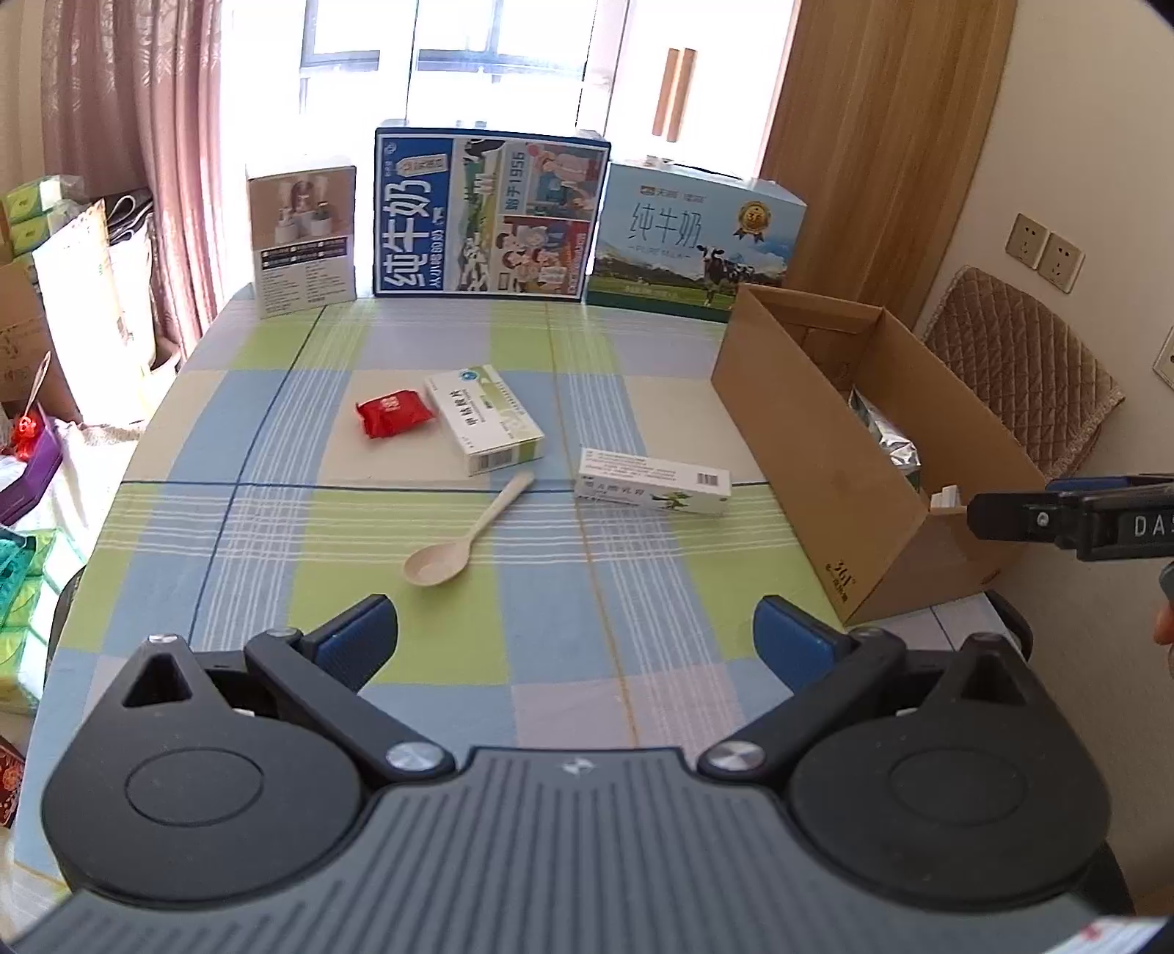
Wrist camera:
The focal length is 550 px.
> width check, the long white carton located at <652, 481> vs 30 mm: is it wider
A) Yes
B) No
A
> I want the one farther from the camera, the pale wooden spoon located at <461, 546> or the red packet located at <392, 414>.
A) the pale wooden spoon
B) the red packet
B
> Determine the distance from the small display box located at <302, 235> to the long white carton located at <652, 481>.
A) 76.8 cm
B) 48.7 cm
B
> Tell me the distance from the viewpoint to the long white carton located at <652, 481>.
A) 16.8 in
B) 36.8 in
A
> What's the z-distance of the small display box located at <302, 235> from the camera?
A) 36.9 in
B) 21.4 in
B
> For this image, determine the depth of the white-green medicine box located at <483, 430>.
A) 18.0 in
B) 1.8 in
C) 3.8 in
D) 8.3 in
A
